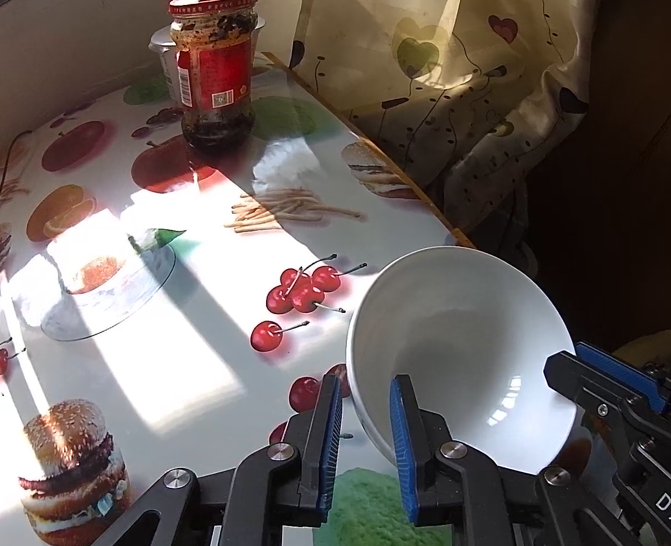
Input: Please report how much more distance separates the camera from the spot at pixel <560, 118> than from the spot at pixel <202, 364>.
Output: 181 mm.
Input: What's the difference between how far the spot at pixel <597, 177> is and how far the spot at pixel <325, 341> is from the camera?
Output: 419 mm.
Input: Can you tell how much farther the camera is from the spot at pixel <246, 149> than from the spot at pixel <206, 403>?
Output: 114 mm.
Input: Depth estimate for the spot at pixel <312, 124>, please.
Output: 304 mm.
